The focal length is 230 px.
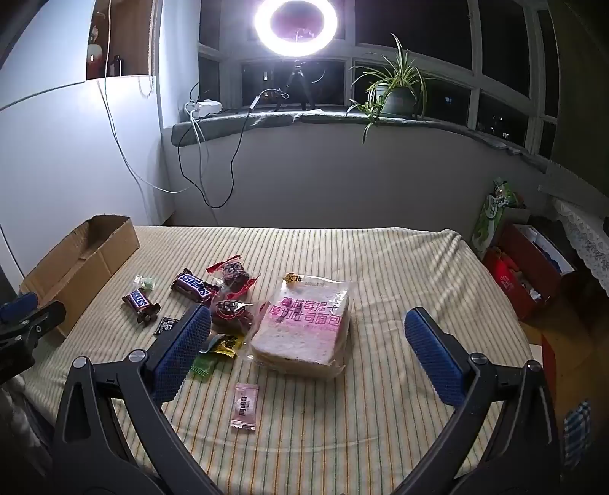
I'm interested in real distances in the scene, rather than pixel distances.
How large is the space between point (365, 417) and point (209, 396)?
14.6cm

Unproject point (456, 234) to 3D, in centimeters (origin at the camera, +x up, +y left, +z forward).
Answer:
(1.1, -29.5, 39.6)

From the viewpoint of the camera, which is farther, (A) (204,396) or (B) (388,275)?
(B) (388,275)

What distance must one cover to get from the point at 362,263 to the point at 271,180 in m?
0.473

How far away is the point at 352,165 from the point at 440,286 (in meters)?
0.486

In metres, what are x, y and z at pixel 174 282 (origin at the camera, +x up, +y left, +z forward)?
(-0.059, 0.187, 0.289)

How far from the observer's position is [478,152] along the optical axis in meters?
0.609

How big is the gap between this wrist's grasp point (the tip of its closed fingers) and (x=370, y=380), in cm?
13.3

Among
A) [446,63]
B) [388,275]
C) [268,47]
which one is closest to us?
[388,275]

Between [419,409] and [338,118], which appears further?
[338,118]

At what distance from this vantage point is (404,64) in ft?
1.772

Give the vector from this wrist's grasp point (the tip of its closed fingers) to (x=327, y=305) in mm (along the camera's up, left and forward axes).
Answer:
(-30, -20, 106)

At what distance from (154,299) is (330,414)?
0.897 ft

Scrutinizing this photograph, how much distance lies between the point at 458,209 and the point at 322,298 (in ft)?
2.477

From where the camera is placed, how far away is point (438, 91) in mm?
1100

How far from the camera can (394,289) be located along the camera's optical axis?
0.299m

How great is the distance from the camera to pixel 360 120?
1.983 feet

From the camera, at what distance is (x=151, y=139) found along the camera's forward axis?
0.590m

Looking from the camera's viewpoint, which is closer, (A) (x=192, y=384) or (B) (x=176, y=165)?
(A) (x=192, y=384)

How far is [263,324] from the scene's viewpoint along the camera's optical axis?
0.731 feet

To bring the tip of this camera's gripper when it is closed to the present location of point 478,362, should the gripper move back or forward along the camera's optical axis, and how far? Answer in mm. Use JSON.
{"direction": "back", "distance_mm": 73}

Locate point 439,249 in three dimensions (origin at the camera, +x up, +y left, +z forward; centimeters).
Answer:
(-1.6, -23.2, 36.2)

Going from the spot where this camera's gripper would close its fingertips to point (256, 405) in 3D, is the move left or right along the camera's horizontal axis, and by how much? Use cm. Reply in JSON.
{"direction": "left", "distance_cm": 4.7}

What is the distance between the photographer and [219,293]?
10.47 inches

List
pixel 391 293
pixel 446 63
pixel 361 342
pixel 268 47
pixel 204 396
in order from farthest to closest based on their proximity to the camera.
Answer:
pixel 446 63, pixel 268 47, pixel 391 293, pixel 361 342, pixel 204 396

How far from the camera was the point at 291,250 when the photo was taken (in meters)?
0.377

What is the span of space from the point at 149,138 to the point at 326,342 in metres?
0.772
